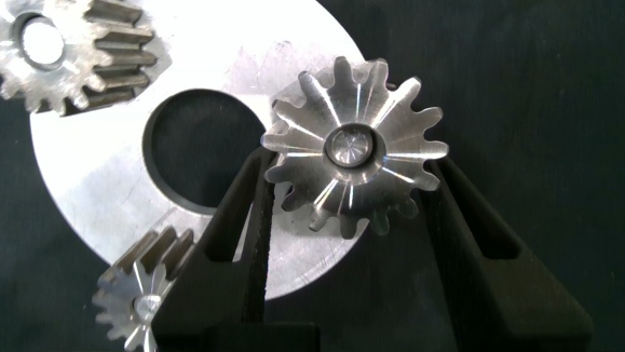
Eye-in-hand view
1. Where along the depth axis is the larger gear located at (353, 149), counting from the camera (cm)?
Roughly 9.5 centimetres.
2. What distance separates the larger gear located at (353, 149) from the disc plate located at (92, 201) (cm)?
Roughly 11.5 centimetres.
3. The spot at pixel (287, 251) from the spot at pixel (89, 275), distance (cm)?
Roughly 9.6 centimetres.
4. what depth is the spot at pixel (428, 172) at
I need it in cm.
Roughly 10.5 centimetres.
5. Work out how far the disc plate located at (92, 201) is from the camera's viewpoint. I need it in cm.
Roughly 14.4 centimetres.
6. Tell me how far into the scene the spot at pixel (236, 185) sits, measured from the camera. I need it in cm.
Roughly 10.0 centimetres.
